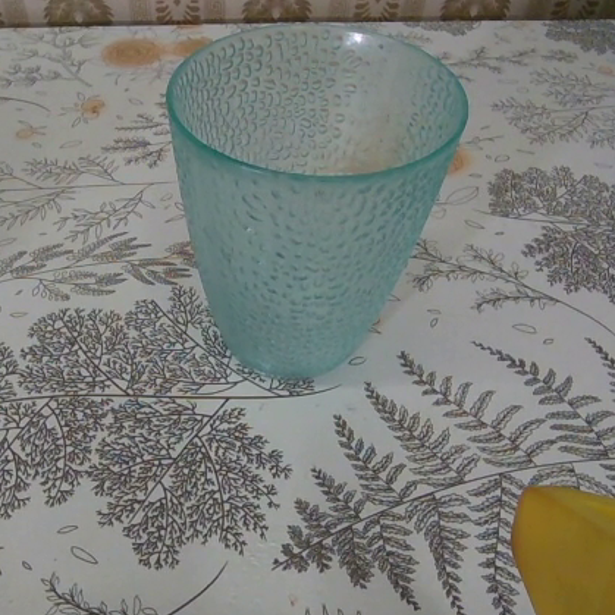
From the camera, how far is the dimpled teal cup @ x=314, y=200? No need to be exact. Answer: Estimated at 13 cm.
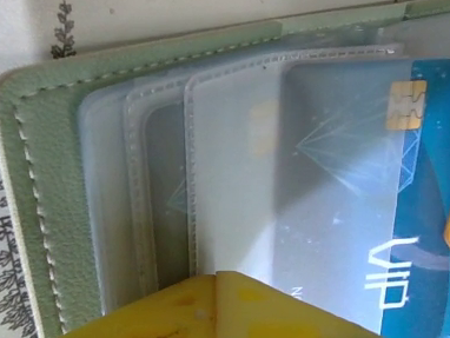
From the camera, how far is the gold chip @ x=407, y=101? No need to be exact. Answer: Estimated at 10 cm.
